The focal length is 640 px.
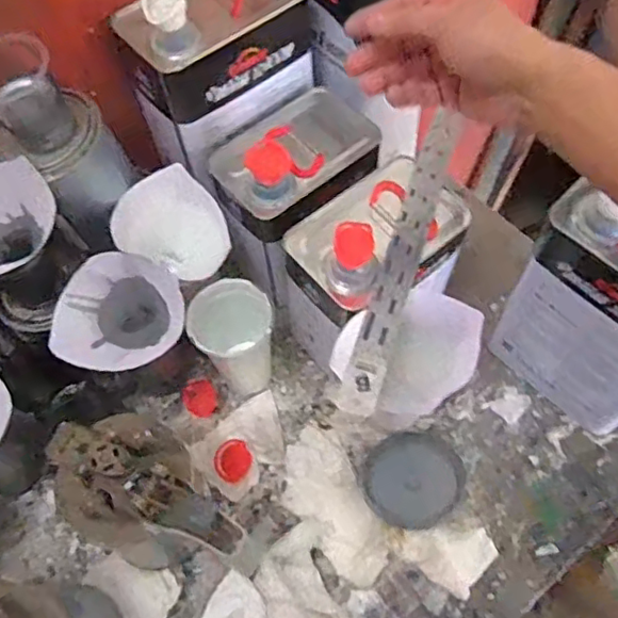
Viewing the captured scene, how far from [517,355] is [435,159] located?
235mm

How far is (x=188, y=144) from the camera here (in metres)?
0.677

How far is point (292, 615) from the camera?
0.582 meters

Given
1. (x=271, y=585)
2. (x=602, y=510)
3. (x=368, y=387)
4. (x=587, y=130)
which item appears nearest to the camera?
(x=587, y=130)

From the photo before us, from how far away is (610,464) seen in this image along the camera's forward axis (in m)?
0.690

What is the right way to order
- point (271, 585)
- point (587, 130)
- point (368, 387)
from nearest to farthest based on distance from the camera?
point (587, 130) < point (368, 387) < point (271, 585)

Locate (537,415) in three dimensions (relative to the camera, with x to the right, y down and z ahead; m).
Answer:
(0.255, 0.118, 0.714)

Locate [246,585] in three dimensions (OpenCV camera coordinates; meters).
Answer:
(-0.060, 0.265, 0.612)

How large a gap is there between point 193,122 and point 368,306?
0.271 metres

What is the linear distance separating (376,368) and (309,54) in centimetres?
36.4

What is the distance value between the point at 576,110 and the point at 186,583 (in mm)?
550

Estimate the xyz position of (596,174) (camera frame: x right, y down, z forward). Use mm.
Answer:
(178, -84, 397)

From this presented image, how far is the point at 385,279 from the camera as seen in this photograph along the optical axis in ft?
1.908

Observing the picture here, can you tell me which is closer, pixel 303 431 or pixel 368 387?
pixel 368 387

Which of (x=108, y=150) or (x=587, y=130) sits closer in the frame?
(x=587, y=130)

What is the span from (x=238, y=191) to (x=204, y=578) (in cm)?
39.4

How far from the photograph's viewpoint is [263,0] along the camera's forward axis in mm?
628

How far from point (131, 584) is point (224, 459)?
150 mm

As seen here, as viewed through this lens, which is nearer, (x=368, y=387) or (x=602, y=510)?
(x=368, y=387)

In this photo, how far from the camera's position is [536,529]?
66.3 centimetres

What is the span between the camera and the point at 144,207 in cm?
67.5

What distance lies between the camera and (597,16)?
89.3cm

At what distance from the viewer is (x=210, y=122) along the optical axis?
0.673 meters
